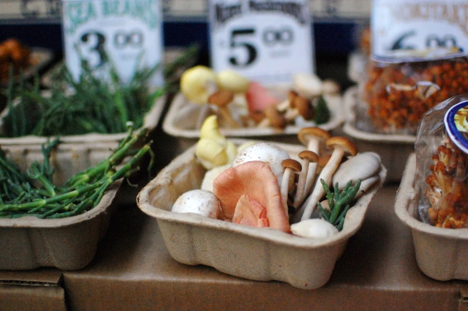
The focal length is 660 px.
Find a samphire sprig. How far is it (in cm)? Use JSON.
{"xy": [338, 202], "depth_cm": 55.5}
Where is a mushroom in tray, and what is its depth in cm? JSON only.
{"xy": [327, 173], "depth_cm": 59.7}
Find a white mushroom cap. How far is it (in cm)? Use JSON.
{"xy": [264, 156], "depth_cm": 59.1}
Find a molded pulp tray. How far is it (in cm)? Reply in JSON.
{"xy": [240, 238], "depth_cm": 53.7}
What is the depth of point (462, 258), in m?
0.532
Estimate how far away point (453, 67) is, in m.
0.670
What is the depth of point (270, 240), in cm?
51.8
